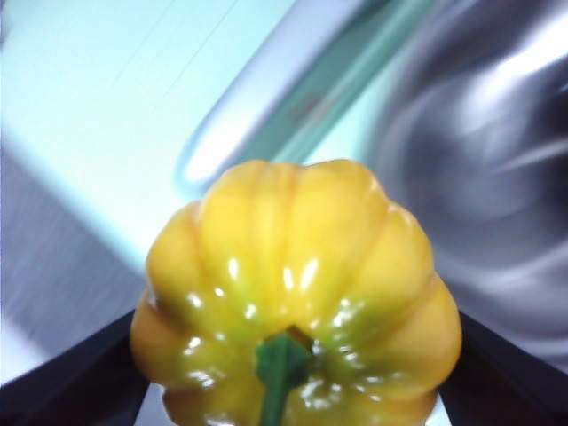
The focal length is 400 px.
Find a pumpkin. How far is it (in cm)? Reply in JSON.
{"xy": [297, 294], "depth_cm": 8.1}
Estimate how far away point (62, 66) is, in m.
0.21
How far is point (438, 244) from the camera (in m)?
0.21
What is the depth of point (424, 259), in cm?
8.9
